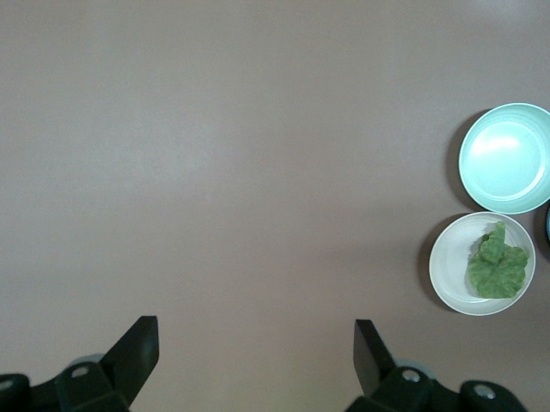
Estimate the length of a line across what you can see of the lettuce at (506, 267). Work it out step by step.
Physical size ≈ 9.9 cm
Opposite edges: (476, 252), (524, 277)
Size in the image = √((524 - 476)² + (277 - 252)²) = 54 px
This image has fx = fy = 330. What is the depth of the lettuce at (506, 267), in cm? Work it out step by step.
Distance = focal length × physical size / size in the image = 330 × 9.9 / 54 = 60.5 cm
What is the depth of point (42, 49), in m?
0.588
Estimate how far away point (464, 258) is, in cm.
62.9
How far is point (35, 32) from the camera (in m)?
0.585
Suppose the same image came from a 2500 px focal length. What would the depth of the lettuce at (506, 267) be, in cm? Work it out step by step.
Distance = focal length × physical size / size in the image = 2500 × 9.9 / 54 = 458.3 cm
